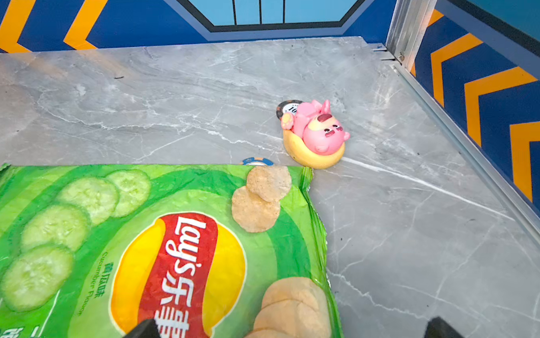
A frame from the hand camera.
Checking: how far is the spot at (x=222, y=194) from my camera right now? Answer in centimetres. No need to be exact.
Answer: About 21 centimetres.
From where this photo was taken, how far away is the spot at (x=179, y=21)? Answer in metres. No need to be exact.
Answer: About 0.40 metres.
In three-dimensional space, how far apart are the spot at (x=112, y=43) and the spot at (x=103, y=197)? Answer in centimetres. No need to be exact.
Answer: About 29 centimetres.
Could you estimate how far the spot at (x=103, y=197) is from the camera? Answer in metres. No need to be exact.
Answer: About 0.21 metres.
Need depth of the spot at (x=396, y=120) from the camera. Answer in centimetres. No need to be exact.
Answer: About 29 centimetres.
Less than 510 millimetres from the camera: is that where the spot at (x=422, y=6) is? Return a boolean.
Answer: True
